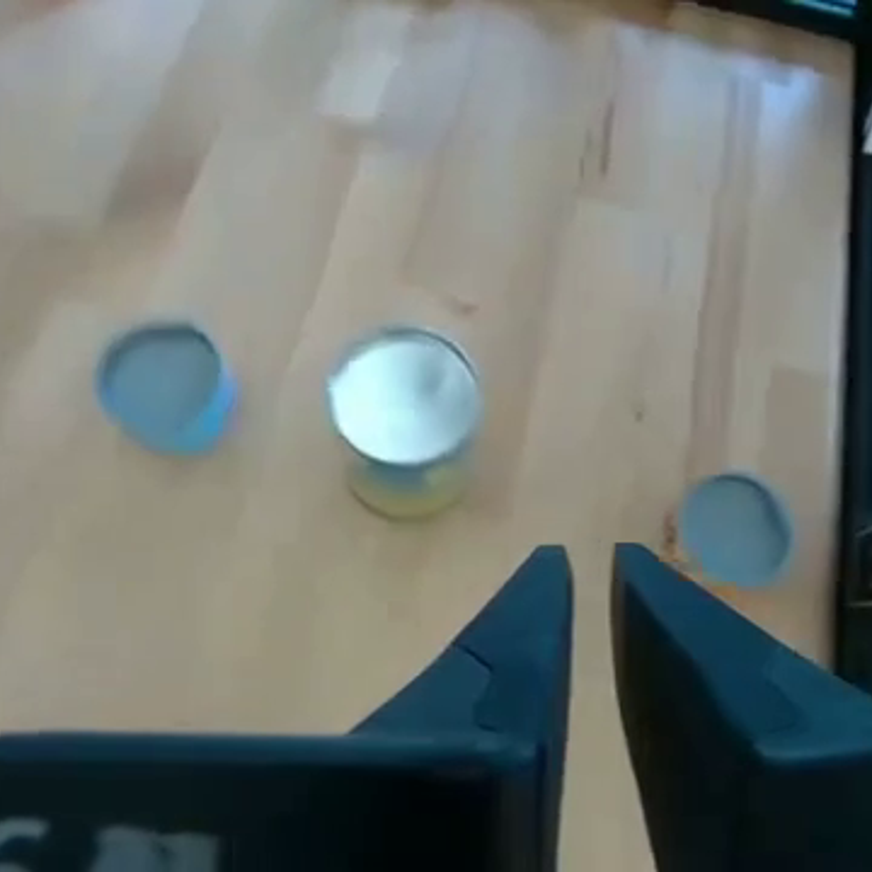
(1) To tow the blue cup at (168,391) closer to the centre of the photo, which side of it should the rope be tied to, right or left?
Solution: right
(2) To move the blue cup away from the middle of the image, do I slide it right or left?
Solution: left
